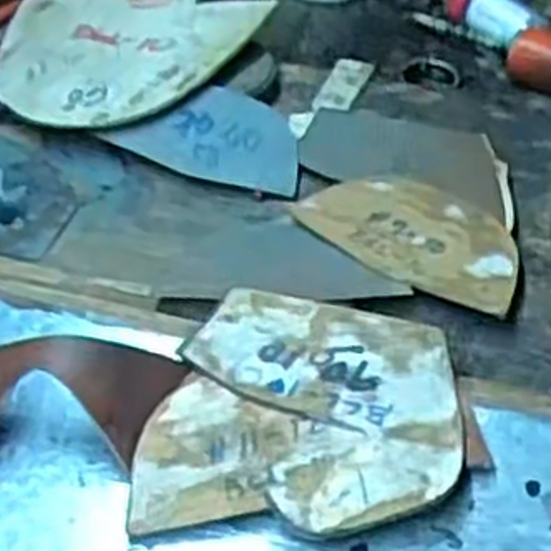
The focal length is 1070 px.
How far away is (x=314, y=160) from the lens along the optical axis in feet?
2.189

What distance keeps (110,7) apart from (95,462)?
378mm

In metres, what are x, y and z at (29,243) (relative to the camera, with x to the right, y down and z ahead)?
(-0.145, -0.019, 0.634)

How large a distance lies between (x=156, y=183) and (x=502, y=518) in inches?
12.06

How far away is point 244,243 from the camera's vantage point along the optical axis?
628mm

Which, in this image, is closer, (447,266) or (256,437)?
(256,437)

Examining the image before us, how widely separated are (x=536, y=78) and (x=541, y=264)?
0.199 meters

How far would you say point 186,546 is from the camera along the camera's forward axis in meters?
0.469

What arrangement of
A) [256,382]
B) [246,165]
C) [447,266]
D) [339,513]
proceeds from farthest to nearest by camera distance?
[246,165] > [447,266] > [256,382] > [339,513]

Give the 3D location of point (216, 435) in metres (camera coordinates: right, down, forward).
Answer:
(-0.027, 0.073, 0.497)

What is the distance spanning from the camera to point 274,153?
0.672 m

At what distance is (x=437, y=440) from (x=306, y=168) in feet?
0.783

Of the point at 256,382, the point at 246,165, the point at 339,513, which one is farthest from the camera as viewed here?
the point at 246,165

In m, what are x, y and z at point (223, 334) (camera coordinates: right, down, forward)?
(-0.026, 0.029, 0.532)

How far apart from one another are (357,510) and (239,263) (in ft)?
0.627

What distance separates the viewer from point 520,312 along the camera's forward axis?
23.02 inches

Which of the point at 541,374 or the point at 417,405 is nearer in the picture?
the point at 417,405

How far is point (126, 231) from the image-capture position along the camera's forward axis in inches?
25.35

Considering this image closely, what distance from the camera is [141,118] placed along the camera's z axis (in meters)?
0.673

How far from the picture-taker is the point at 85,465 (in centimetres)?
50.0

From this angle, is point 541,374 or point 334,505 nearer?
point 334,505

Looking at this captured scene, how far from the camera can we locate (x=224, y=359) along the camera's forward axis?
20.63 inches

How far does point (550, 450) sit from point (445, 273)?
13.6 centimetres
